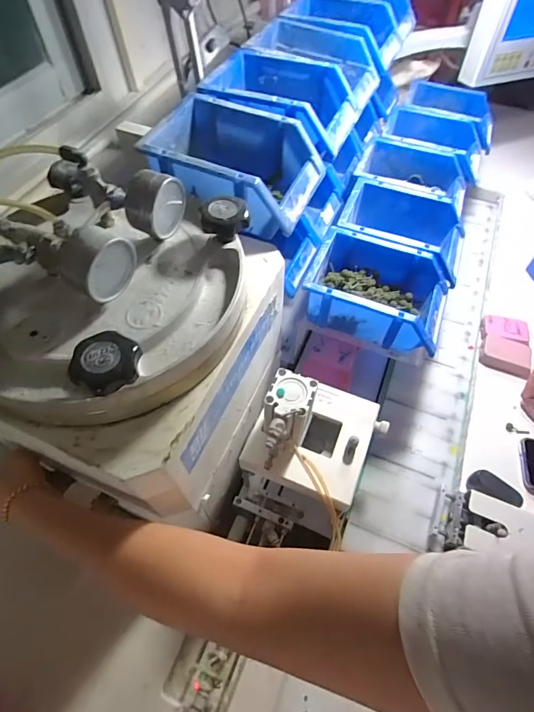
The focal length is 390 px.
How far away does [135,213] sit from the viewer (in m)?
0.328

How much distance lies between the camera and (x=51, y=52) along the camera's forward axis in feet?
2.034

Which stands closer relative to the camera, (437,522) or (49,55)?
(437,522)

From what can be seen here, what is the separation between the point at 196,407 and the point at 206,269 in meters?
0.129

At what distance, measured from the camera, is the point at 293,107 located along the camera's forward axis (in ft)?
1.430

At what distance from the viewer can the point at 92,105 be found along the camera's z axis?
669mm

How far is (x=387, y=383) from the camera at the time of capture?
0.588 meters

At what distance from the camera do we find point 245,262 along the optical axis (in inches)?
15.99

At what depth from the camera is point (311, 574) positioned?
25.5 cm

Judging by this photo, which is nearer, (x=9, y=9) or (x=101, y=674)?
(x=101, y=674)

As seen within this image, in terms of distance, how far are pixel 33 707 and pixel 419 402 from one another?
577 mm

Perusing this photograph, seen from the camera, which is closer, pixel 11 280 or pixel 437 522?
pixel 11 280

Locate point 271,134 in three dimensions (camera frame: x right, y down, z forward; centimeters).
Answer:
(0.5, -25.7, 44.9)

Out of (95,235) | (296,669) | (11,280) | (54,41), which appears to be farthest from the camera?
(54,41)

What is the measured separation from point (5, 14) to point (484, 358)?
0.980 metres

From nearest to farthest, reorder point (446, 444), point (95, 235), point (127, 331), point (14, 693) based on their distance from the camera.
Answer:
point (95, 235)
point (127, 331)
point (14, 693)
point (446, 444)

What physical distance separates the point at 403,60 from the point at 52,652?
3.845 feet

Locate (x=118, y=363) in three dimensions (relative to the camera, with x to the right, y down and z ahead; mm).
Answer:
(-97, 5, 253)

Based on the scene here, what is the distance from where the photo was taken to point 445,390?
0.585 m

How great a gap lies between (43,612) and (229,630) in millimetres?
342

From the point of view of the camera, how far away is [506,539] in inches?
17.38

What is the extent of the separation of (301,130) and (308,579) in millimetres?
437

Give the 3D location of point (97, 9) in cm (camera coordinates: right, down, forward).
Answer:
(-27.6, -56.3, 63.1)
